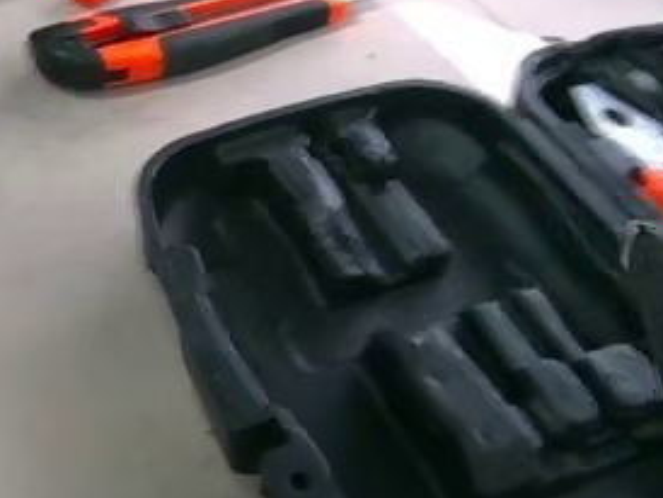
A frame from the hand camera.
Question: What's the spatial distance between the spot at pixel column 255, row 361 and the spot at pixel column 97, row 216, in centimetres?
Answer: 8.0 centimetres

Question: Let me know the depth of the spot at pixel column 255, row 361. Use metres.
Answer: 0.277 metres

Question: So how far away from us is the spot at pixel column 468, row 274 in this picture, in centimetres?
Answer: 30.8 centimetres

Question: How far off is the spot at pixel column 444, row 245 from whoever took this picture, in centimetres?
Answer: 30.8 centimetres

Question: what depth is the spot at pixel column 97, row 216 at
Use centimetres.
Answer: 31.5 centimetres

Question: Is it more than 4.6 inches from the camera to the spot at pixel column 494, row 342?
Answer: Yes

